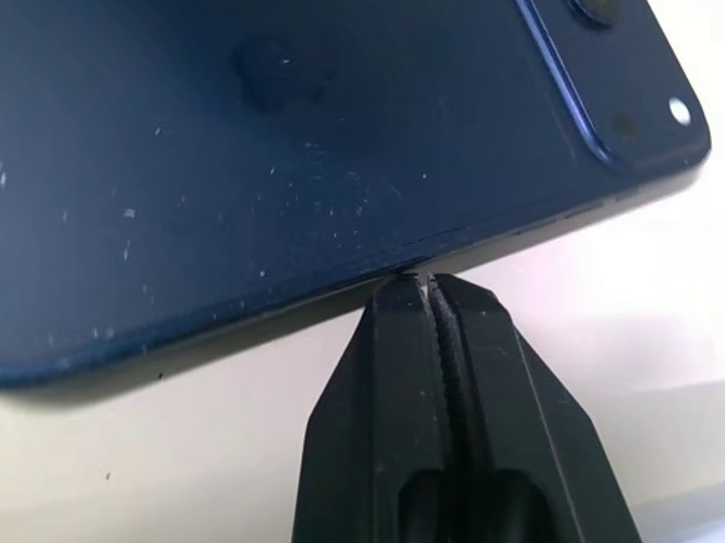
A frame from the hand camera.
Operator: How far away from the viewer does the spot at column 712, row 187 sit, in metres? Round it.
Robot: 0.15 metres
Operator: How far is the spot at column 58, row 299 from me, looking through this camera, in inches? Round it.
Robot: 3 inches
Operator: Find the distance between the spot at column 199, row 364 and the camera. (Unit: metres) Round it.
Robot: 0.09 metres
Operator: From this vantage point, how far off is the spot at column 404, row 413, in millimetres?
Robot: 64 millimetres
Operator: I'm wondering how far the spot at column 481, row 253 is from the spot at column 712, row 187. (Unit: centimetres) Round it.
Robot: 8 centimetres
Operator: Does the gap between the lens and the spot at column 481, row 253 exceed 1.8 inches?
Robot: yes
